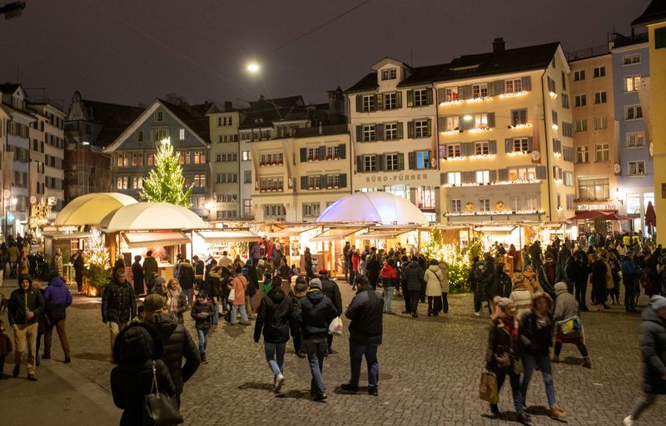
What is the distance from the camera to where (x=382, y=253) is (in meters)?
26.5

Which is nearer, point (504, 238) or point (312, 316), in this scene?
point (312, 316)

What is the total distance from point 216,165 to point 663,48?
42.8 metres

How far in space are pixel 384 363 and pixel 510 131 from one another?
39870mm

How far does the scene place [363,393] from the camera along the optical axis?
9.10m

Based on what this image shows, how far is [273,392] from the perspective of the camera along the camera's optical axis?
922 cm

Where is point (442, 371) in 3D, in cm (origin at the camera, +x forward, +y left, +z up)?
(1041, -183, -264)

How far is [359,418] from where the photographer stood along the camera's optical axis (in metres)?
7.84

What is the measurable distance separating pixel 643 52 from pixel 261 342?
4595 centimetres

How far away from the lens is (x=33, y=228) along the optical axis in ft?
180

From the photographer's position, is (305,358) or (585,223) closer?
(305,358)

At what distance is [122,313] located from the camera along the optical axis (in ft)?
38.2

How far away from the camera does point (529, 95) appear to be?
4697 centimetres

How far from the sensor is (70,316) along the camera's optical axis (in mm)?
17828

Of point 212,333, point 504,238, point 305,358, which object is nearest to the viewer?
point 305,358

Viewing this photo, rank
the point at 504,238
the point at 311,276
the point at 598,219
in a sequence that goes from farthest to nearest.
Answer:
the point at 598,219 > the point at 504,238 > the point at 311,276

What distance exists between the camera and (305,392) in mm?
9188

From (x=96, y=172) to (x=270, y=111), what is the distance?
1038 inches

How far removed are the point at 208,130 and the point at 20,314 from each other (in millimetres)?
55839

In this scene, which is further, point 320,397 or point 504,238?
point 504,238

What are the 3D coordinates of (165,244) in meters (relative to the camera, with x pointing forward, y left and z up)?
(23.05, 6.20, -1.17)

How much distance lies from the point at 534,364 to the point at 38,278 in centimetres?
2827

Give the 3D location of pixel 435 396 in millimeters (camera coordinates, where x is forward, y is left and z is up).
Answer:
(8836, -1458, -2597)
